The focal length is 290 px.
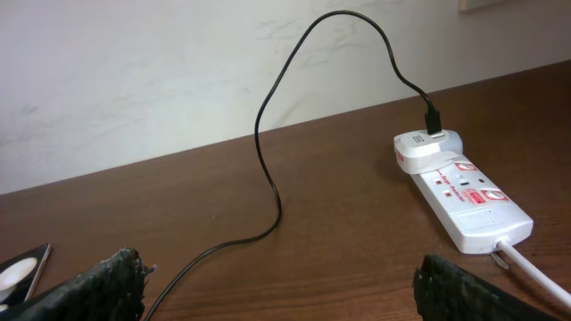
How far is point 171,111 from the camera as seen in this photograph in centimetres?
61.0

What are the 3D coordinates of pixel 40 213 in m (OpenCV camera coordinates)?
(-0.477, 0.107, 0.564)

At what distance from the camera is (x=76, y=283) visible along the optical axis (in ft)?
0.224

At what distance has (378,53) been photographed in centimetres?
55.7

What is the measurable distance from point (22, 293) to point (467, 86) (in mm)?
793

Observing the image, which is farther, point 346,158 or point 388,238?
point 346,158

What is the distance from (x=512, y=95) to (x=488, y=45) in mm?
119

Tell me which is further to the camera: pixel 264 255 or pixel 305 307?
pixel 264 255

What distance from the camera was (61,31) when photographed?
1.750 feet

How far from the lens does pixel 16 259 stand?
0.438 meters

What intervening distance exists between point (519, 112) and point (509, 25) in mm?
203

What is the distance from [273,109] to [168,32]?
9.66 inches

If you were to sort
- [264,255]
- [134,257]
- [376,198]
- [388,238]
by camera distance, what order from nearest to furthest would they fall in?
[134,257] → [388,238] → [264,255] → [376,198]

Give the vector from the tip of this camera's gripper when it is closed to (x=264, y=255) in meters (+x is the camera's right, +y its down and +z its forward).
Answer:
(-0.020, 0.073, 0.231)

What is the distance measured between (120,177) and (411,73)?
25.27 inches

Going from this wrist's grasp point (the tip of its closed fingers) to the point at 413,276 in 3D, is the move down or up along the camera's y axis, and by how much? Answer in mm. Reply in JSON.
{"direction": "down", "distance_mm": 71}

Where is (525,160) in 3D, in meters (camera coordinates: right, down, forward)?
(0.296, 0.002, 0.350)

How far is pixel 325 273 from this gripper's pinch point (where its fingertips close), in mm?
210

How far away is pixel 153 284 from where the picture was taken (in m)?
0.329

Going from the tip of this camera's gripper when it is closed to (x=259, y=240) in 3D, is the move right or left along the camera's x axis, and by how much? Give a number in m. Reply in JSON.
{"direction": "left", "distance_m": 0.028}

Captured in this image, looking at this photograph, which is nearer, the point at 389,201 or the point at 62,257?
the point at 389,201

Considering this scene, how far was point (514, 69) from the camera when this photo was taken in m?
0.569

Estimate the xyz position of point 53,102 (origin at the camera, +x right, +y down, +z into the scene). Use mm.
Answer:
(-476, -118, 596)

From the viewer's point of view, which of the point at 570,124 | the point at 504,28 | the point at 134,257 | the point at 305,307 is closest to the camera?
the point at 134,257

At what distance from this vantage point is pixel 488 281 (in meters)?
0.238

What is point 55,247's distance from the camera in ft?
1.465

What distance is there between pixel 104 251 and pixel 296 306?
0.301 m
